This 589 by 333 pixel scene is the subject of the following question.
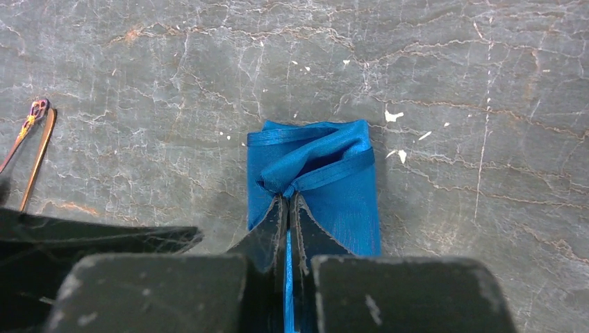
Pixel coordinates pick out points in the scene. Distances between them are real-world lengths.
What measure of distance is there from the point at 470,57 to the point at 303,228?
0.146m

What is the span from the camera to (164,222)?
25.3cm

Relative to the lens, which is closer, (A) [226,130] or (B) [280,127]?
(B) [280,127]

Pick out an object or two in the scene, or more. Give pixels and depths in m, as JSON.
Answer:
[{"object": "copper utensil", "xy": [36, 111], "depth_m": 0.306}]

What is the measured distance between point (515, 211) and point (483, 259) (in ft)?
0.105

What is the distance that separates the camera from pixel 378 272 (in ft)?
0.108

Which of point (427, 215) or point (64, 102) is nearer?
point (427, 215)

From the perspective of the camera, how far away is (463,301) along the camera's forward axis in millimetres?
31

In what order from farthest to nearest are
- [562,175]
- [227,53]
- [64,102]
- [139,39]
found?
[64,102] > [139,39] > [227,53] > [562,175]

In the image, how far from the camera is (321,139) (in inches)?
6.32

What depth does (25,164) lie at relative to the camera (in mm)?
321

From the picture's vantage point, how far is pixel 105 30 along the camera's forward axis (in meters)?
0.272

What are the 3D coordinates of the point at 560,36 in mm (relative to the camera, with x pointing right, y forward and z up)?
(138, 155, 68)

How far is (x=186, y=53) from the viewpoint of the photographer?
0.240 meters

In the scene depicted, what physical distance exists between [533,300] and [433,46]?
153 millimetres

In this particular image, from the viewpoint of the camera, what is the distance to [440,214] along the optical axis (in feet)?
0.582

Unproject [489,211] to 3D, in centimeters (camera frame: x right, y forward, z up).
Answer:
(11.1, 16.8, -2.5)

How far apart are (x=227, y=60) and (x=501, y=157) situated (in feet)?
0.628
